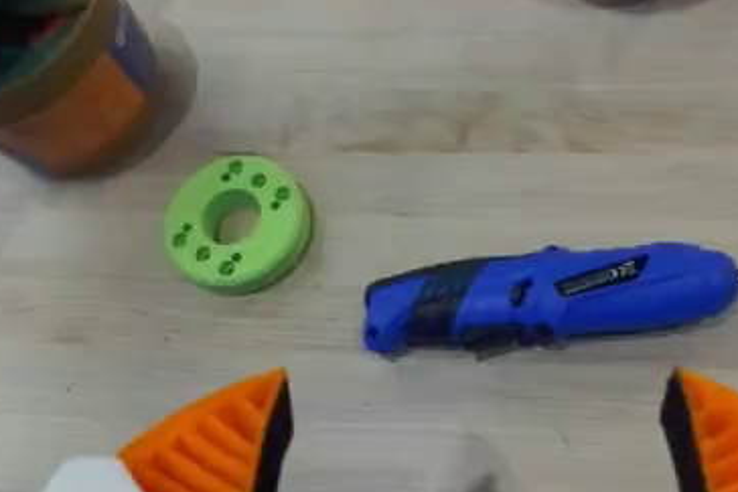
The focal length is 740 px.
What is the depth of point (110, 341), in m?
0.461
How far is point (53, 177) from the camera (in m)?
0.501
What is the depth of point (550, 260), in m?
0.402
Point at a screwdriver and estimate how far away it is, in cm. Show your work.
Location: (548, 298)
Endpoints: (559, 248), (572, 341)
Span in the image = sqrt((572 - 559)^2 + (341 - 248)^2) = 94 px
True span: about 5.1 cm
Distance from the camera = focal length * true span / span in the image = 740 * 5.1 / 94 = 40.1 cm
